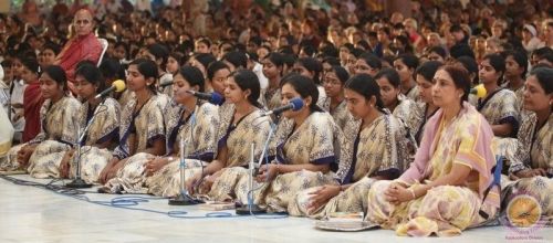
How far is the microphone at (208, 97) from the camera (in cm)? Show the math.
Edges: (186, 91), (222, 104)
True size across the line of sight: about 24.5 cm
Apparent size = sqrt((222 - 186)^2 + (104 - 91)^2) = 38 px
Focal length: about 1590 px
Distance = focal length * true size / apparent size = 1590 * 24.5 / 38 = 1025.1 cm
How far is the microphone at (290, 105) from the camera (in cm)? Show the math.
Edges: (262, 116), (302, 99)
True size across the line of sight: about 27.4 cm
Apparent size = sqrt((302 - 262)^2 + (116 - 99)^2) = 43 px
Distance = focal length * true size / apparent size = 1590 * 27.4 / 43 = 1013.2 cm
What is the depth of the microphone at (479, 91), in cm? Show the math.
Edges: (470, 91), (486, 91)
True size across the line of sight: about 9.8 cm
Apparent size = 486 - 470 = 16 px
Distance = focal length * true size / apparent size = 1590 * 9.8 / 16 = 973.9 cm
